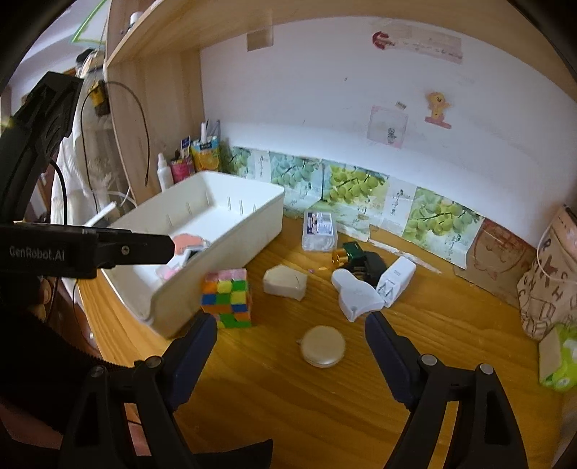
Quick one: the spot at x=206, y=147 nearer the lens than the spot at x=336, y=164?
(A) Yes
(B) No
-> B
Estimate the camera's range to the spot at x=330, y=156.
(A) 745 millimeters
(B) 1248 millimeters
(C) 2090 millimeters
(D) 445 millimeters
-> D
The spot at x=297, y=256 farther than the spot at x=351, y=316 by?
(A) 102 millimeters
(B) 53 millimeters
-> A
